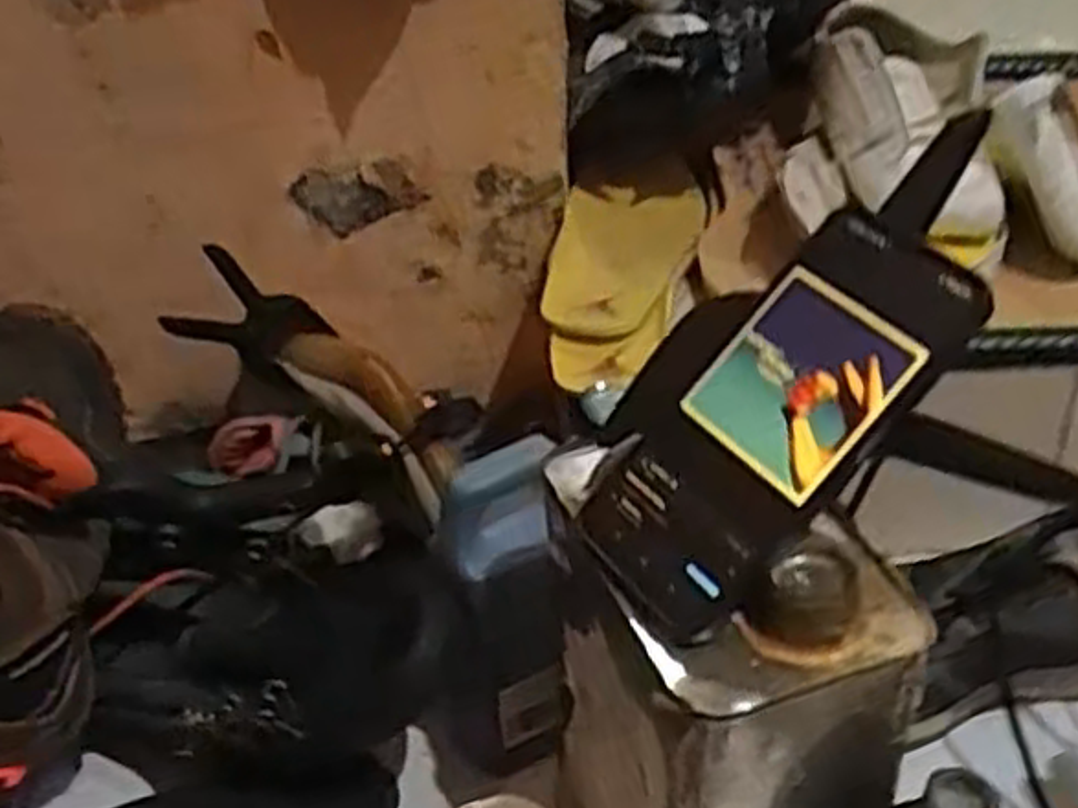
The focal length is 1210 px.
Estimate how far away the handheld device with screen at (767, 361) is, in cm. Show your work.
Opposite edges: (990, 111), (592, 553)
Physical size ≈ 22.6 cm
Size in pixels = √((990 - 592)² + (553 - 111)²) = 595 px
Depth = focal length × physical size / size in pixels = 1210 × 22.6 / 595 = 46.0 cm
